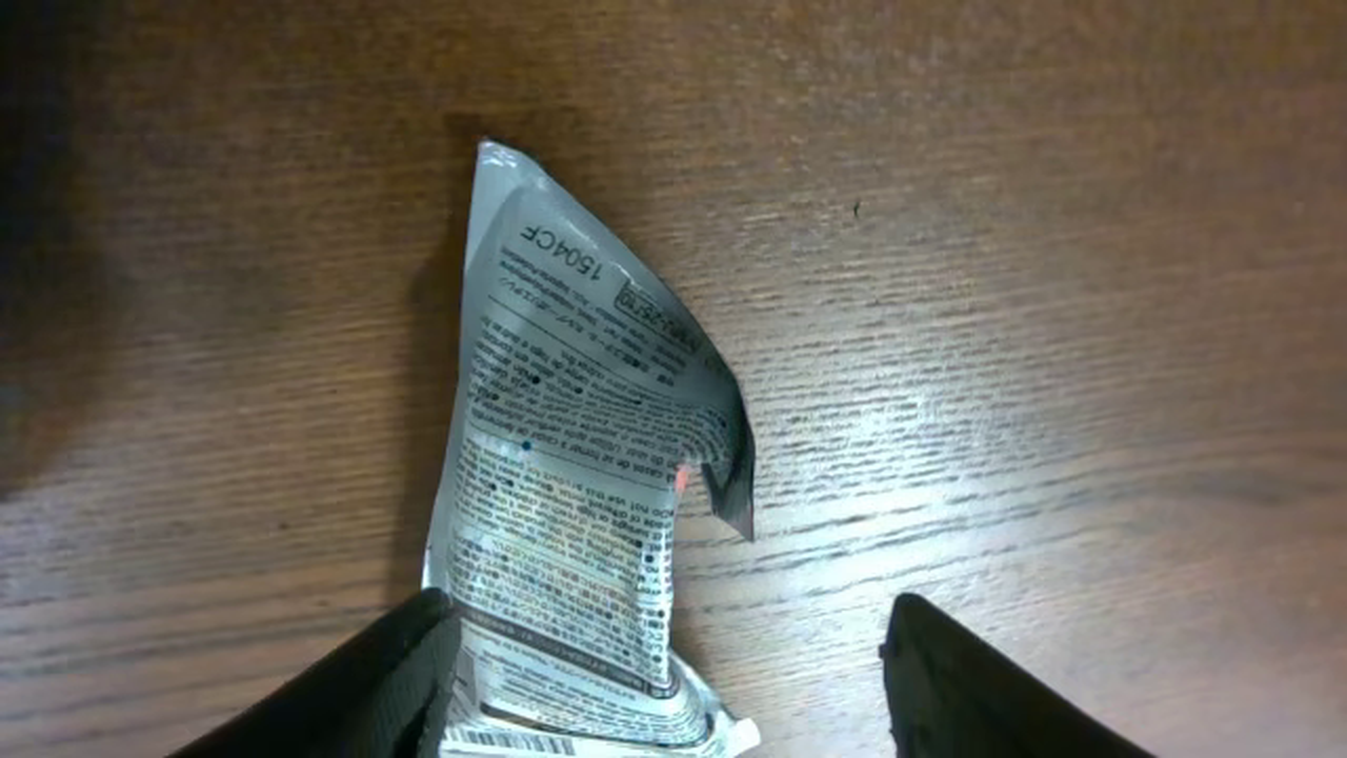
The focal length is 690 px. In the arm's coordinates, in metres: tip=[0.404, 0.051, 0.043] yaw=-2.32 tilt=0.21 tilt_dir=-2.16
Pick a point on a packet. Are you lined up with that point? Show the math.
Packet: pixel (596, 401)
Spot straight below the gripper: (633, 509)
Gap right in the image ≈ -0.006 m
Gap up in the image ≈ 0.019 m
Image right, in the arm's axes = (cos(yaw), sin(yaw)) = (cos(-2.32), sin(-2.32)) = (-0.681, -0.732)
Image up, in the arm's axes = (-sin(yaw), cos(yaw)) = (0.732, -0.681)
Move = gap right × image right + gap up × image up = -0.006 × (-0.681, -0.732) + 0.019 × (0.732, -0.681) = (0.018, -0.009) m
New position = tip + move = (0.404, 0.051) + (0.018, -0.009) = (0.422, 0.042) m
Length of the move = √(0.018² + (-0.009)²) = 0.02012 m
Lined up (within 0.02 m)? 0.02012 ≥ 0.02, so no
